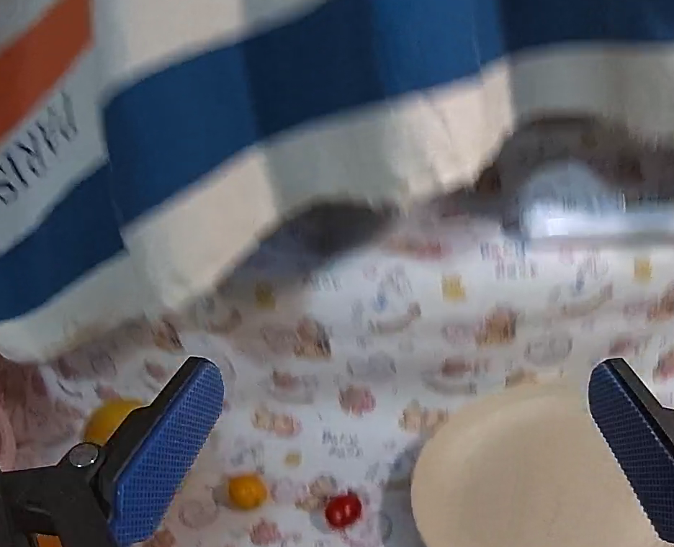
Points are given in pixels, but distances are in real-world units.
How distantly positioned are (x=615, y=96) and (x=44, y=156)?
16.27 inches

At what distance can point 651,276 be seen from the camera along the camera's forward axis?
0.244 metres

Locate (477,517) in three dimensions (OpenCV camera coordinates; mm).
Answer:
(83, 159, 244)

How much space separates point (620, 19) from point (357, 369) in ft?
0.971

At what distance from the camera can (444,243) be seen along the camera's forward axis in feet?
0.997

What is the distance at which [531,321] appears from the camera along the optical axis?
28.1 cm

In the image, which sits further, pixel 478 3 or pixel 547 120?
pixel 547 120

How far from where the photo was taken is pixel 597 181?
0.318m

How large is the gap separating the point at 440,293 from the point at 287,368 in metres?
0.135

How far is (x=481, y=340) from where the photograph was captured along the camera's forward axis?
29.7 centimetres

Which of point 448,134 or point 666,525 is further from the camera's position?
point 448,134

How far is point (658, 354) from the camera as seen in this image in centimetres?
28.3

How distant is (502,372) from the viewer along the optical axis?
317mm

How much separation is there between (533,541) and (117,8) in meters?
0.369

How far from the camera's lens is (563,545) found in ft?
0.670

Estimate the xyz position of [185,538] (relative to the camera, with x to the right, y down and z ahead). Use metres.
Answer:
(-0.120, 0.198, 0.274)

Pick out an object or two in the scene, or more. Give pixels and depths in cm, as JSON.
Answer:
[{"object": "cream plate", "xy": [523, 496], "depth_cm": 24.7}, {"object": "bear-printed cloth", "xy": [551, 324], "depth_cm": 28.0}]

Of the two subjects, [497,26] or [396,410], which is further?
[396,410]
